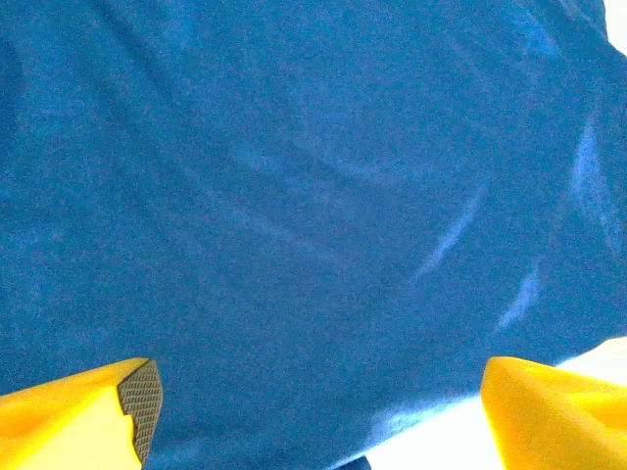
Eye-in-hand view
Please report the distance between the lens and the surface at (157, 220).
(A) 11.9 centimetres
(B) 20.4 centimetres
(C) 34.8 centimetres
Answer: B
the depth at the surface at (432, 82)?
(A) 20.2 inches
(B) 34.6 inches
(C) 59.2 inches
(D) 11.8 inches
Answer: D
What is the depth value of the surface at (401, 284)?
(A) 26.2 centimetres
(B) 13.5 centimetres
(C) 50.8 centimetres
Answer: A
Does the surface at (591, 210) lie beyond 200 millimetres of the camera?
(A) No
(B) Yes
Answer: B
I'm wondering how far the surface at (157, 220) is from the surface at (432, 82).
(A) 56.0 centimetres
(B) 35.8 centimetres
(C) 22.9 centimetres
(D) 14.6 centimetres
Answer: C
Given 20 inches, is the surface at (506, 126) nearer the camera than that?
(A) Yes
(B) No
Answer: A
